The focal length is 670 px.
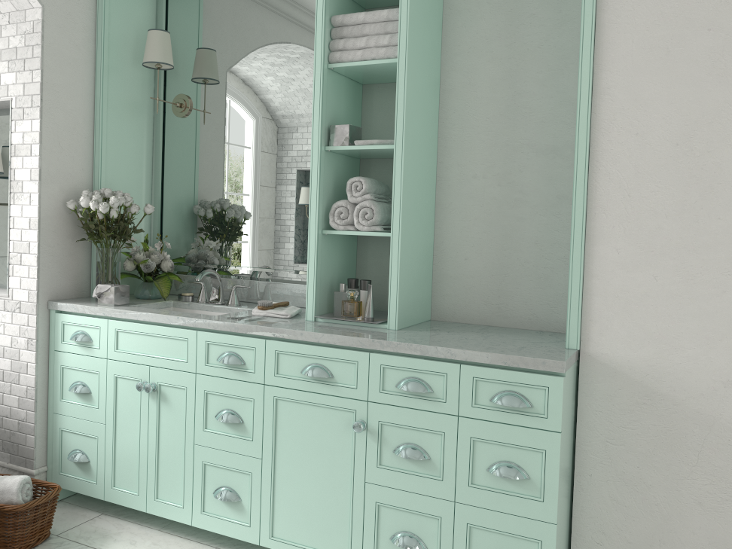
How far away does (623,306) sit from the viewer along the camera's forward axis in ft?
8.84

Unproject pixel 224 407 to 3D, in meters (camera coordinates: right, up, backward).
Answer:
(-0.68, -0.64, -3.24)

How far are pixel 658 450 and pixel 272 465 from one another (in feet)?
5.45

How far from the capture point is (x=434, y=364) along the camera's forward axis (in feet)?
8.98

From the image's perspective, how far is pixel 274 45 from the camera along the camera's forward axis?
12.6 feet

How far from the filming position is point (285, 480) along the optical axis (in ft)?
10.2

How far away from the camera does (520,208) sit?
10.7 feet

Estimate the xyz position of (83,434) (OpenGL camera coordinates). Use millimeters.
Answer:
(-1529, -869, -3658)

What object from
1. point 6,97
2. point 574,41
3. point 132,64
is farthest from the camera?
point 132,64

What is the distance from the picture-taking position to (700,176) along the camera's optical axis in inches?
100

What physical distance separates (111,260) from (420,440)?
2.07 metres

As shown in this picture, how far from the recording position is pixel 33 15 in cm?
359

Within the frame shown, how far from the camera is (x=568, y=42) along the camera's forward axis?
123 inches

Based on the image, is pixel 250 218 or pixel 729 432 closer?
pixel 729 432

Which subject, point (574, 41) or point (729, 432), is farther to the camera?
point (574, 41)

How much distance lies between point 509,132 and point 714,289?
1223 millimetres

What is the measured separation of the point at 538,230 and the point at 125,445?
239cm

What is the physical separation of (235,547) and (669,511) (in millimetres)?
2023

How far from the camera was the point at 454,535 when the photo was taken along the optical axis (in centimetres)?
274

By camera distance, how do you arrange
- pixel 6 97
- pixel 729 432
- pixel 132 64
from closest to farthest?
pixel 729 432 → pixel 6 97 → pixel 132 64

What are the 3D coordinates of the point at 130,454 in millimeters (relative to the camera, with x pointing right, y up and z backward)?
(-1227, -937, -3520)

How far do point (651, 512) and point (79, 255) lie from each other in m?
3.24

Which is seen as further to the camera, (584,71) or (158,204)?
(158,204)
